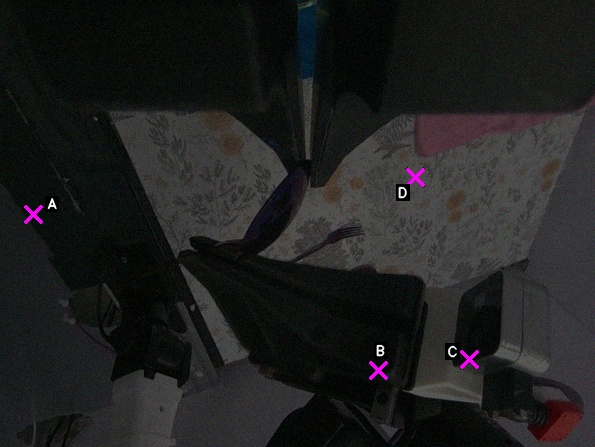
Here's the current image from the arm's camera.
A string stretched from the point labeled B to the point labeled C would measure 4.2 cm.
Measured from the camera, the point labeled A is 41.4 cm away.
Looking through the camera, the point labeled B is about 17.2 cm away.
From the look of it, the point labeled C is 16.8 cm from the camera.
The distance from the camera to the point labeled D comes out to 57.1 cm.
